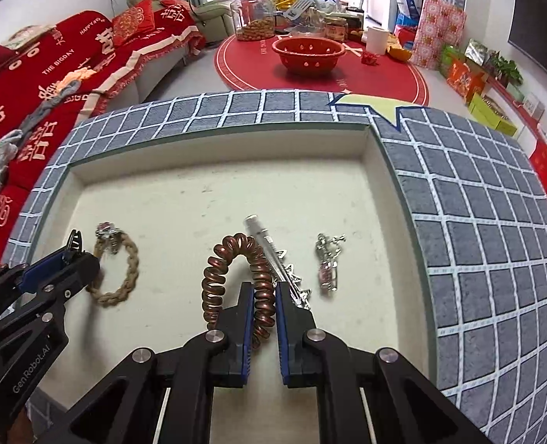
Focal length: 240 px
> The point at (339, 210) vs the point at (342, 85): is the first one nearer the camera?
yes
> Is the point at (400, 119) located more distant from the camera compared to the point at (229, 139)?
yes
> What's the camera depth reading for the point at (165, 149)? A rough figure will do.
approx. 18 centimetres
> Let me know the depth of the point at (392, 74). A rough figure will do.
approx. 53 centimetres
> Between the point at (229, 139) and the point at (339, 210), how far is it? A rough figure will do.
approx. 10 centimetres
